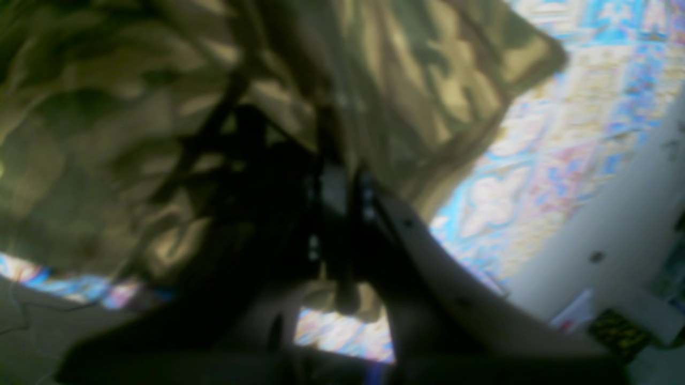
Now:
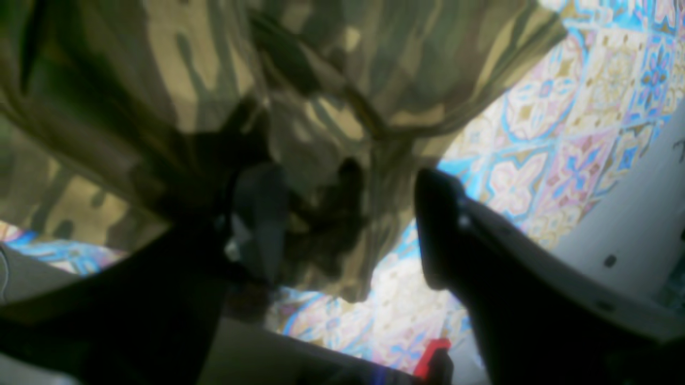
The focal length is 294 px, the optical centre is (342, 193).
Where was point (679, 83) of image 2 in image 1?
[668, 87]
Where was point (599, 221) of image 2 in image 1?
[584, 222]
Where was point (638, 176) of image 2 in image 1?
[623, 179]
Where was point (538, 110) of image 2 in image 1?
[515, 130]
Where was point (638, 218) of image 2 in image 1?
[626, 216]
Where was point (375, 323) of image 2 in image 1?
[365, 327]
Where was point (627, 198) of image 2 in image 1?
[613, 199]
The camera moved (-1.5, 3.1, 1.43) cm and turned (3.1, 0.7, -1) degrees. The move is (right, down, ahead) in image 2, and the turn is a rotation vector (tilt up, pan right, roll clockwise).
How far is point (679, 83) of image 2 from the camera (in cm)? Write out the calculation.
Same point in image 1: (668, 87)
Lens distortion: too large to triangulate
Depth: about 31.7 cm
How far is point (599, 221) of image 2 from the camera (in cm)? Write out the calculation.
Same point in image 1: (584, 222)
Lens distortion: small
Without the rotation = (584, 222) rotated by (-3.1, -0.7, 1) degrees = (579, 242)
Shift in y = 242 - 221 = 21 px
Pixels from centre = 242 - 193 = 49 px
Depth = (focal length * move down - pixels from centre * move ahead) / shift = (294 * 3.1 - 49 * 1.43) / 21 = (911.4 - 70.07) / 21 = 841.33 / 21 = 40.1 cm
